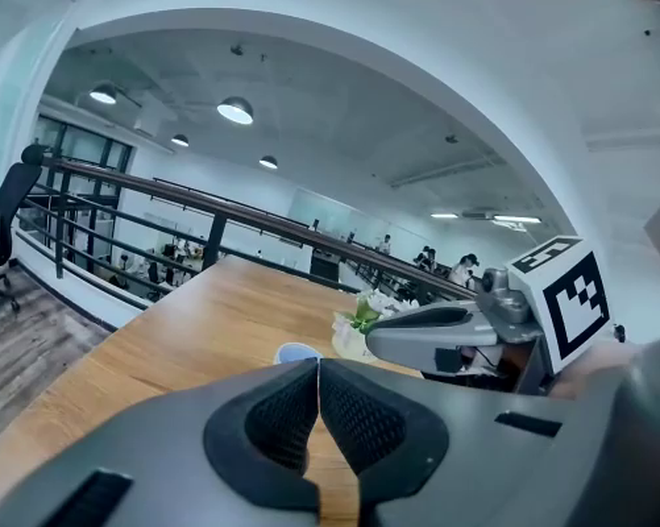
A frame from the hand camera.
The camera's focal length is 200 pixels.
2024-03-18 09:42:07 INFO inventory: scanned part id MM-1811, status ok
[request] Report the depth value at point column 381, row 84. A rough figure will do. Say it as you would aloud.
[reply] two hundred forty-two centimetres
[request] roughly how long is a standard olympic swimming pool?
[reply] 50 metres
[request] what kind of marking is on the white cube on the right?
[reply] black and white blocky squares, like a fiducial tag
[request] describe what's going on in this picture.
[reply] a gripper is held over a wooden table next to a railing, with a second gripper-like device off to the right. there's a small light blue cup and some flowers on the table. past the railing is a big bright indoor space with hanging lamps and a few people in the background.
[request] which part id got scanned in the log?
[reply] MM-1811
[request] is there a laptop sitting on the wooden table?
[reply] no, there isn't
